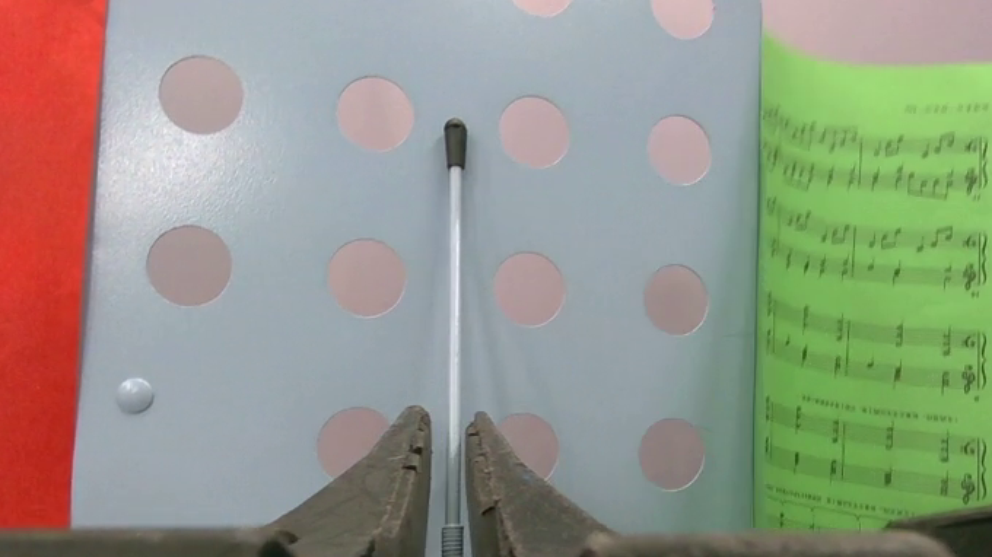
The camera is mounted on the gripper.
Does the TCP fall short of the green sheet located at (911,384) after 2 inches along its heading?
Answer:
no
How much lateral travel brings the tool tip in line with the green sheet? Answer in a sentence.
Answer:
The lateral offset of the green sheet from the gripper fingertips is 5.3 inches to the right.
